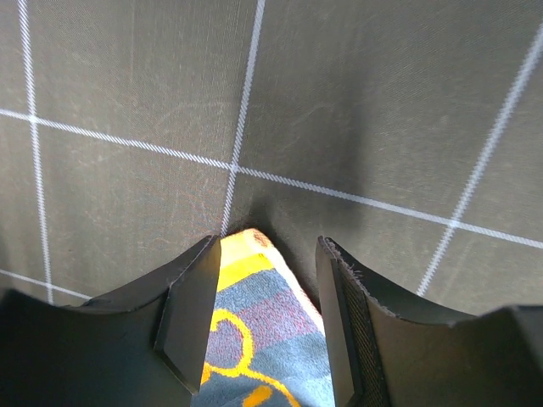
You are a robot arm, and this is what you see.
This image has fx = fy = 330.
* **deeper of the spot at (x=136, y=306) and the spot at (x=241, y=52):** spot at (x=241, y=52)
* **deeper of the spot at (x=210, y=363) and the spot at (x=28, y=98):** spot at (x=210, y=363)
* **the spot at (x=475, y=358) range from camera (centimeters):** 4.0
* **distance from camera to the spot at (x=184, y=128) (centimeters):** 15.7
